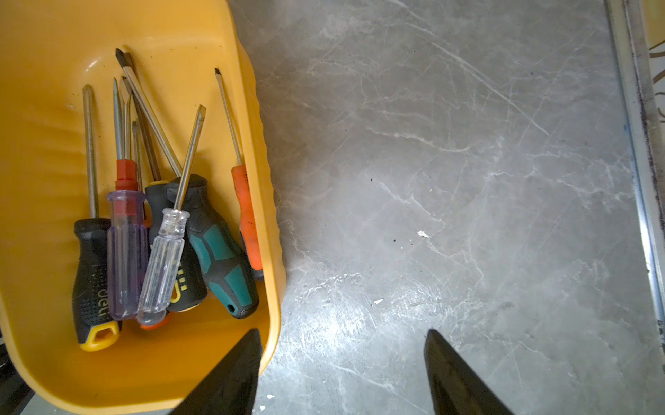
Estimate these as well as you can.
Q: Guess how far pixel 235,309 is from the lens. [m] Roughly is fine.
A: approx. 0.18m
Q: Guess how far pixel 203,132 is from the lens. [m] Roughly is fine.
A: approx. 0.19m
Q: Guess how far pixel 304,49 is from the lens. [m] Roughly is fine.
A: approx. 0.19m
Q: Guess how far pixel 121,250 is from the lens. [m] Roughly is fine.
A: approx. 0.16m
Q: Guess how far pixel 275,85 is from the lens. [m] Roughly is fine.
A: approx. 0.19m
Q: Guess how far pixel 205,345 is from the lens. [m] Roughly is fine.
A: approx. 0.19m
